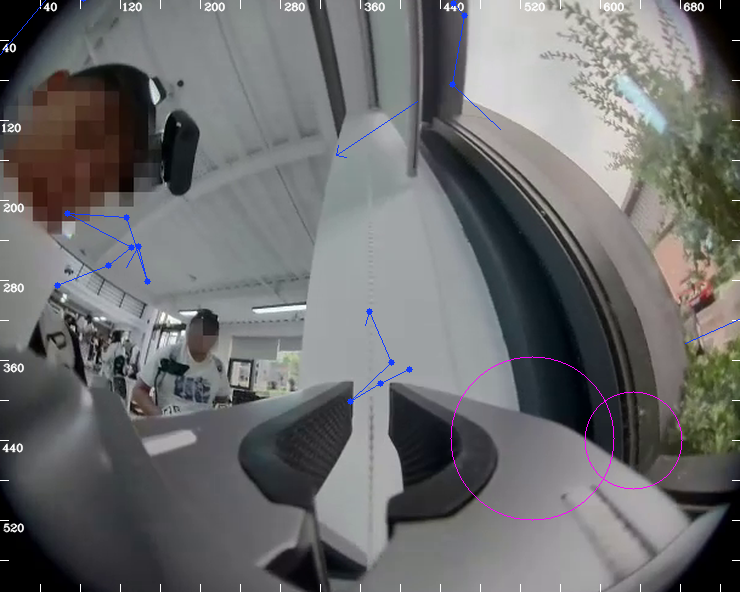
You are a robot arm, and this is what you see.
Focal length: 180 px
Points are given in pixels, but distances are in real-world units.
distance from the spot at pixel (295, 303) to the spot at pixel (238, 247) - 137 cm
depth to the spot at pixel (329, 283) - 23 cm
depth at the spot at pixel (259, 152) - 118 cm
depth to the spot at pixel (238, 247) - 220 cm
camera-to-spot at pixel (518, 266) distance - 18 cm
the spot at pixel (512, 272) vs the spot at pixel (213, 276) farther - The spot at pixel (213, 276)
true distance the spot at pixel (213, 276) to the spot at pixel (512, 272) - 398 cm
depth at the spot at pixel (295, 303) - 318 cm
